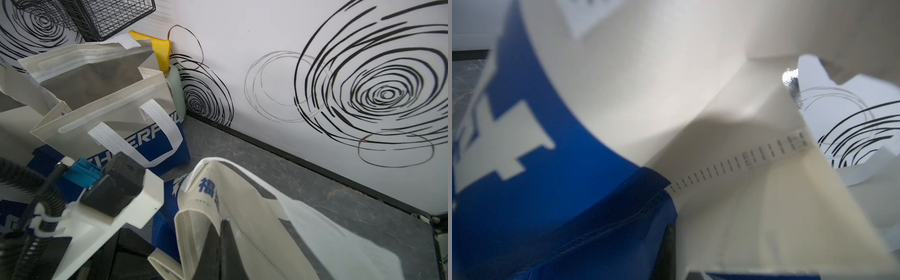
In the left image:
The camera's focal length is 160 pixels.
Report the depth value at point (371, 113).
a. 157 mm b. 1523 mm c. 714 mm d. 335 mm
d. 335 mm

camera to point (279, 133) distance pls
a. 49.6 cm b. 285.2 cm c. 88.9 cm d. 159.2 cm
a. 49.6 cm

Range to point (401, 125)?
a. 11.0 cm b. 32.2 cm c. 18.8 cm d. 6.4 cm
b. 32.2 cm

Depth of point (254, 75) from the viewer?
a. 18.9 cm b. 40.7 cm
b. 40.7 cm

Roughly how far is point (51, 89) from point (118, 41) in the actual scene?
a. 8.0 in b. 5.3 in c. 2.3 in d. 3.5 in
b. 5.3 in

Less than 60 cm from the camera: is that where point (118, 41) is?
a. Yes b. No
a. Yes

